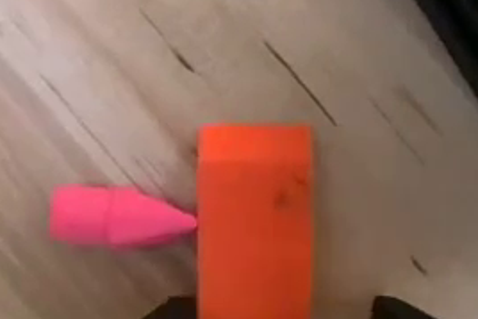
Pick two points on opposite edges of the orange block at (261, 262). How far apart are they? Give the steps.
Real size: about 2.0 cm
Edges: (198, 262), (313, 262)
Size in the image = 313 - 198 = 115 px
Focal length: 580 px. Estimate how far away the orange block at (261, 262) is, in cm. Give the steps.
Depth = focal length * real size / size in the image = 580 * 2.0 / 115 = 10.1 cm
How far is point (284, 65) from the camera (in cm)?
10.1
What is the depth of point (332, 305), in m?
0.107
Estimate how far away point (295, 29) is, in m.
0.100
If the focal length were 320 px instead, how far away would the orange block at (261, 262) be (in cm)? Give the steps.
Depth = focal length * real size / size in the image = 320 * 2.0 / 115 = 5.6 cm
